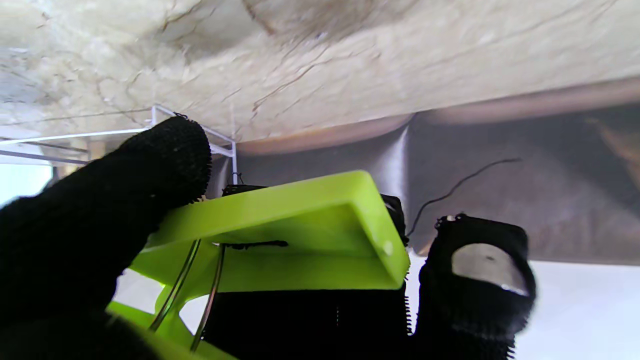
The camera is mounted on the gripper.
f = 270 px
Input: camera to the spot at <188, 28> distance pls
Output: 7.1 inches
Input: Distance, the spot at <544, 324> to the spot at <188, 28>?
Output: 18.3 inches
Input: depth from camera for the spot at <602, 201>
Output: 12.1 inches
Input: I need to know which of the spot at <544, 324> and the spot at <407, 18> is farther from the camera.
Output: the spot at <544, 324>
Input: Depth of the spot at <446, 67> from the viewer?
Output: 10.5 inches
Input: Give the depth of the spot at <388, 171> relative to the camera.
Output: 16.9 inches
Input: How far is the spot at <559, 318> away from the spot at <446, 67>?
Output: 12.3 inches
Input: At what distance from the camera does the spot at <559, 318> appear?
Output: 12.2 inches
